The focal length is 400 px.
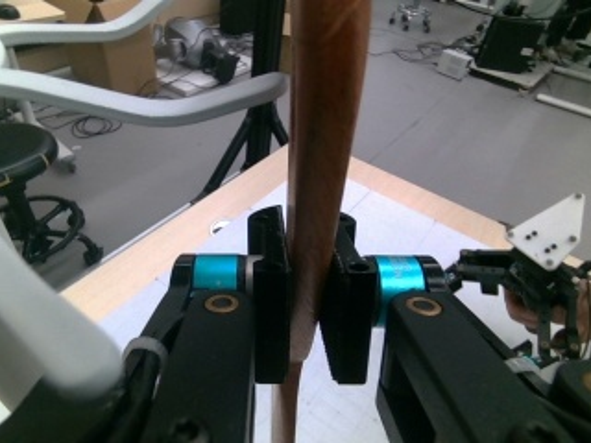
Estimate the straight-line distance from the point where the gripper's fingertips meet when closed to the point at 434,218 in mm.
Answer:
667

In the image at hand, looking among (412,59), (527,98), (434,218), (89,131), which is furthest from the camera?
(412,59)

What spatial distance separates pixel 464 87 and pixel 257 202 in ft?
8.836

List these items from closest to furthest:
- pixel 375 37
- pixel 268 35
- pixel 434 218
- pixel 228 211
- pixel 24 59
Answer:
pixel 228 211
pixel 434 218
pixel 268 35
pixel 24 59
pixel 375 37

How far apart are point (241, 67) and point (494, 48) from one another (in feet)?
5.899

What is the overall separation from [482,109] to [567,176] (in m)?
0.706

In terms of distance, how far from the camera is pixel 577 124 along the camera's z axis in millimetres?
2681

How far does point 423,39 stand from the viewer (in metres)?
3.608

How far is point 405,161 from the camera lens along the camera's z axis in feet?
6.821

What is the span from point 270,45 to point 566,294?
1287mm

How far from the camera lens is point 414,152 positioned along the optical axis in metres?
2.152

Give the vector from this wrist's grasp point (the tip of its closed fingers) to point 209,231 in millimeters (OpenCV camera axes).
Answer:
(-136, 9, 512)

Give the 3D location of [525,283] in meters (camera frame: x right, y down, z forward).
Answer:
(0.235, 0.064, 0.434)

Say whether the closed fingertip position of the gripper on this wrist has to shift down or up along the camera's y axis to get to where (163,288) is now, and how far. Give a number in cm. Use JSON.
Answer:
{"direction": "down", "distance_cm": 8.3}

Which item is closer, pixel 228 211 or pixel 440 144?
pixel 228 211

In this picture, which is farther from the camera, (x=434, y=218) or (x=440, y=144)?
(x=440, y=144)

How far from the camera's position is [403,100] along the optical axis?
8.565 ft

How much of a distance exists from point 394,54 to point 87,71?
2.286 m

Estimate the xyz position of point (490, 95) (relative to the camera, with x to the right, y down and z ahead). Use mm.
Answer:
(1327, -868, 2865)

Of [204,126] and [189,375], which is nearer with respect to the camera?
[189,375]

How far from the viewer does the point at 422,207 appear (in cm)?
75.7

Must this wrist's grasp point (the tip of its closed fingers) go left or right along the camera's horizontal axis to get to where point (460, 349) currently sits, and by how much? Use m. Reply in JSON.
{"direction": "right", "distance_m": 0.026}

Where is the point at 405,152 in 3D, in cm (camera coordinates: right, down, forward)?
(56.4, -36.0, 214.0)

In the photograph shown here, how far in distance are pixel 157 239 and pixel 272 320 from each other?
1.872 feet

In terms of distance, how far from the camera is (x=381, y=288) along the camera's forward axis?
84 mm

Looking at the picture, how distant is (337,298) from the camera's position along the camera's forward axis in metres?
0.084

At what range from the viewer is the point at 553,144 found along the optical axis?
7.952 ft
